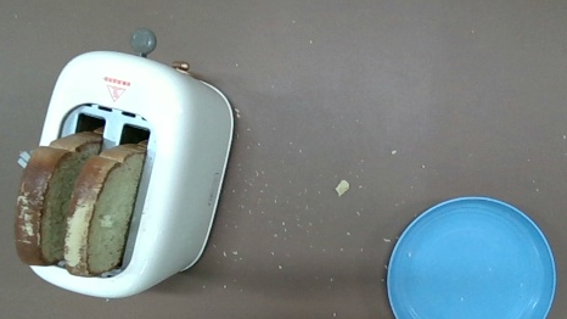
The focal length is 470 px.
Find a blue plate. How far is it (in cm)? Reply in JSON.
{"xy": [471, 281], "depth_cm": 57.0}
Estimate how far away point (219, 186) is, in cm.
56.1
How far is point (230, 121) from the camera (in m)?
0.552
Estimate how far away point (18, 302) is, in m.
0.591
